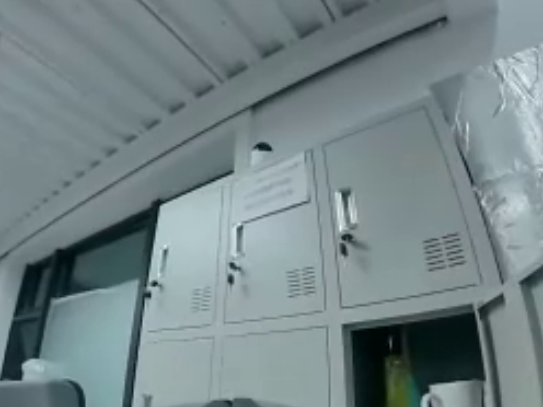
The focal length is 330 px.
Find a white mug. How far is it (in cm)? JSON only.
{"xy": [449, 405], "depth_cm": 50.2}
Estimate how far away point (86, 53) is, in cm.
175.5
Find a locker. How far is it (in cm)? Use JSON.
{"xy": [395, 206], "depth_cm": 63.8}
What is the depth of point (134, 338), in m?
2.17
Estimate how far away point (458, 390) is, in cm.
50.2
